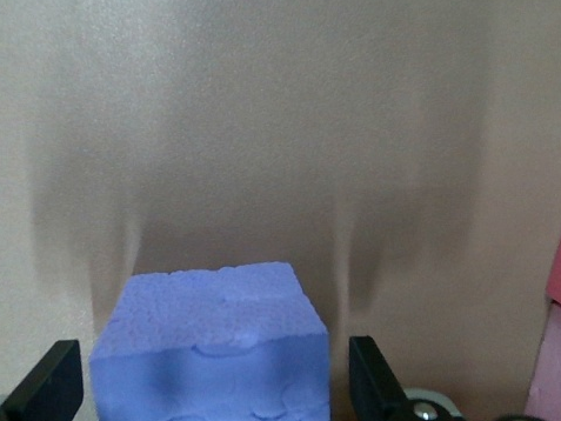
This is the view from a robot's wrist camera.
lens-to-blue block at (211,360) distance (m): 0.105
